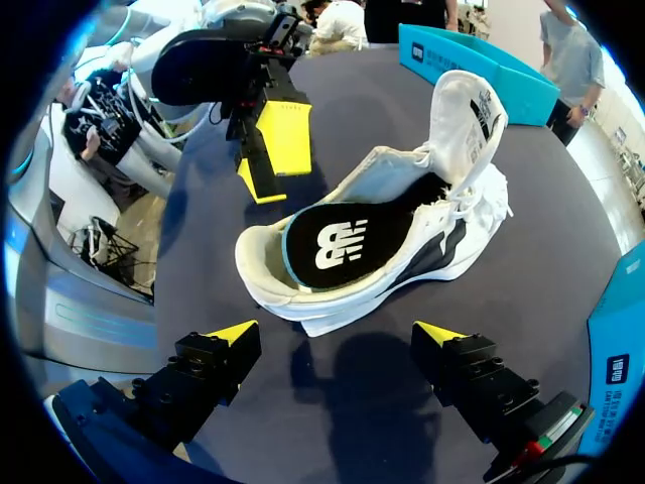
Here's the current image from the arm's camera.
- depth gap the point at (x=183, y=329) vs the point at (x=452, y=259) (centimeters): 5.0
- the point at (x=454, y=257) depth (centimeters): 16.7
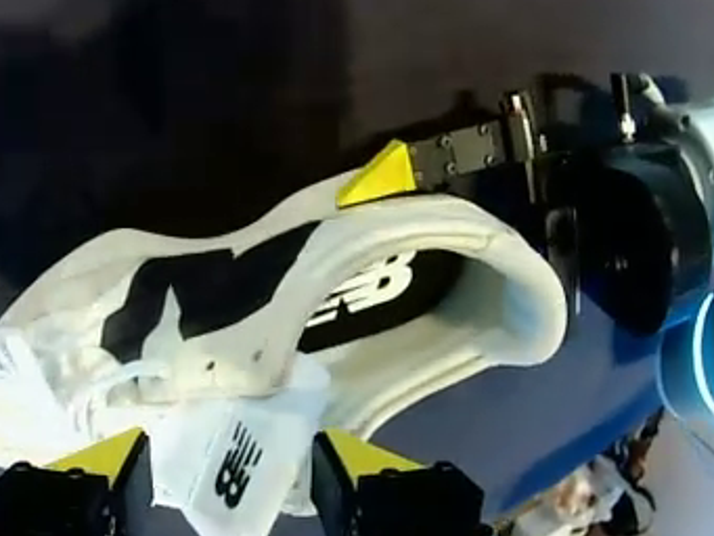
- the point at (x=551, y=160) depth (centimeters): 19.5
